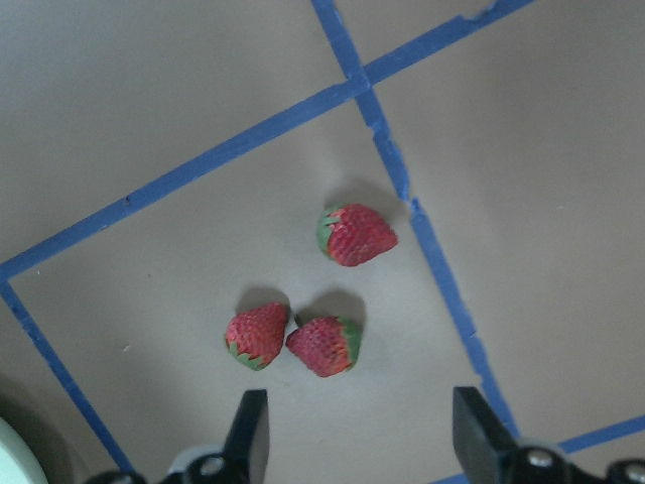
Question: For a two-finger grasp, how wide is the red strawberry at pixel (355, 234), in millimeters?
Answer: Close to 33 millimeters.

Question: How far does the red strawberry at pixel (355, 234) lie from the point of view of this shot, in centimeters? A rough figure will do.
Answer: It's 22 centimeters away.

